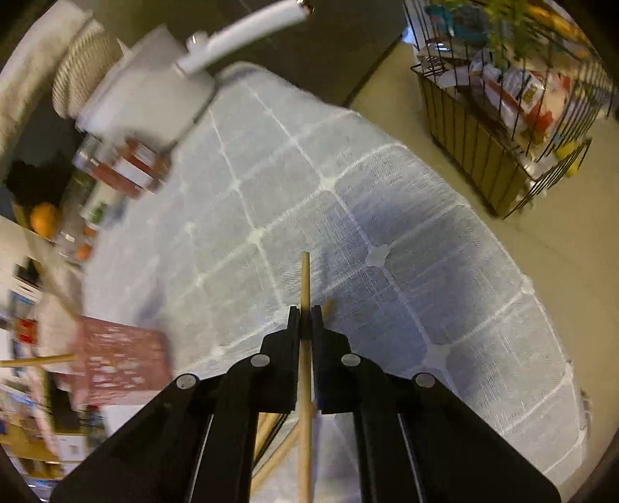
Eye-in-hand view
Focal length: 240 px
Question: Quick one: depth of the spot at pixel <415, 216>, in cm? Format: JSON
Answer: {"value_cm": 14.2}

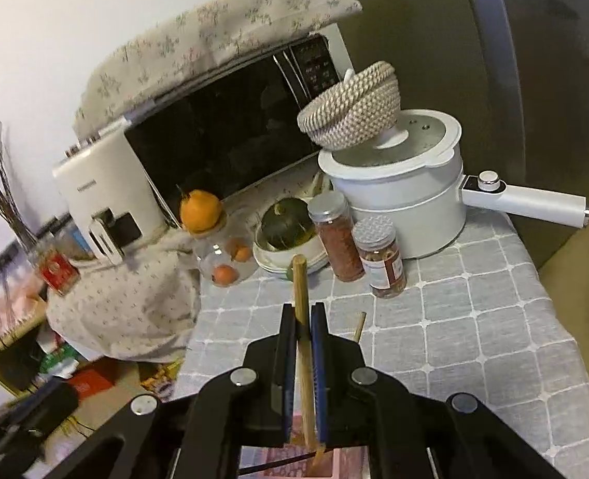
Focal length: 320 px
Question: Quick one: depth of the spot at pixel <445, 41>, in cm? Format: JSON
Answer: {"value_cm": 49.0}

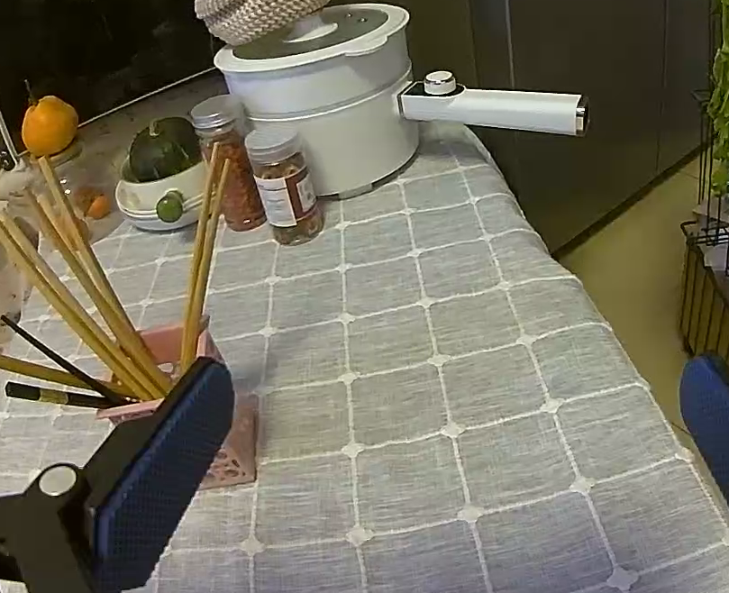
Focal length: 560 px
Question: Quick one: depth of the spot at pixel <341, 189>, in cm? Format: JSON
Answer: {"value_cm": 64.7}

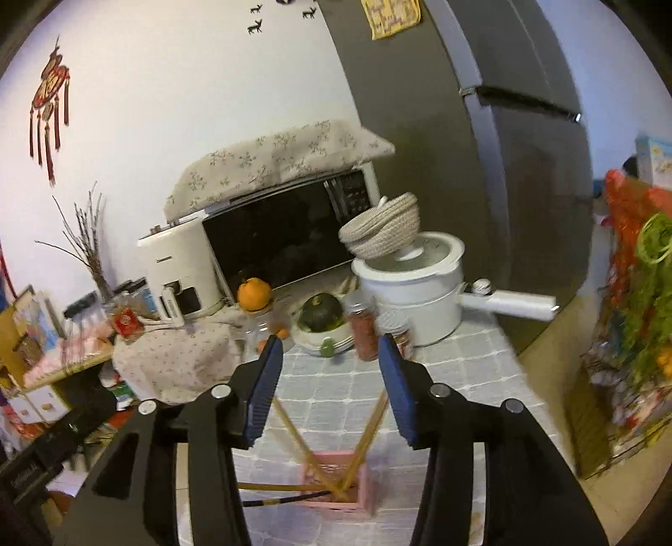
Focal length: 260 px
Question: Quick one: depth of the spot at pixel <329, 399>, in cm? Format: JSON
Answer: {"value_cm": 46.8}

